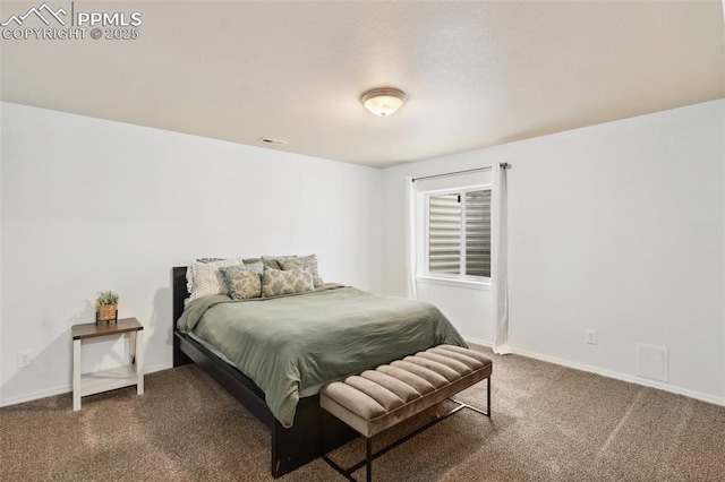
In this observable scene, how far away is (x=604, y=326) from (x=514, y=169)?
70.6 inches

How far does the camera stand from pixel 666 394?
2949 millimetres

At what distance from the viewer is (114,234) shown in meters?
3.29

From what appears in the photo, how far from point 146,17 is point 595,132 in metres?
3.60

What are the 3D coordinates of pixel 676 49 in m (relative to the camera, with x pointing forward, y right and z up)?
(2.02, 1.73, 1.05)

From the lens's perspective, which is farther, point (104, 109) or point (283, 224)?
point (283, 224)

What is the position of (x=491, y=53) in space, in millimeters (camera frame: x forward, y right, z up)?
(2072, 725, 1057)

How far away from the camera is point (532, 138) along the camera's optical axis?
12.7 ft

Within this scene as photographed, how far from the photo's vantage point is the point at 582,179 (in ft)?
11.5

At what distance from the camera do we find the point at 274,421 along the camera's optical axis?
199cm

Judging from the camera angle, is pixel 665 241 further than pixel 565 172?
No

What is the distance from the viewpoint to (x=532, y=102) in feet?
9.30

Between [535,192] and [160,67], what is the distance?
351 centimetres

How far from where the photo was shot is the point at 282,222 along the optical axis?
448cm

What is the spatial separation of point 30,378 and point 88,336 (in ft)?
2.27

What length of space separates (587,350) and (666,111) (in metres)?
2.19

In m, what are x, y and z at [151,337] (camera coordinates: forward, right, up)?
(3.50, -2.01, -0.92)

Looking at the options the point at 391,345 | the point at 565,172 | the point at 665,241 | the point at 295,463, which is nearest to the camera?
the point at 295,463

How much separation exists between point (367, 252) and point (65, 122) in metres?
3.68

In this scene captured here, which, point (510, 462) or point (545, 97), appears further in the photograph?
point (545, 97)

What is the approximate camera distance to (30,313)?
2.90 m

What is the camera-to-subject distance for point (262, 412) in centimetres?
216

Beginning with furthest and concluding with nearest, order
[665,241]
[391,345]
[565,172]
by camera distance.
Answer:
[565,172]
[665,241]
[391,345]
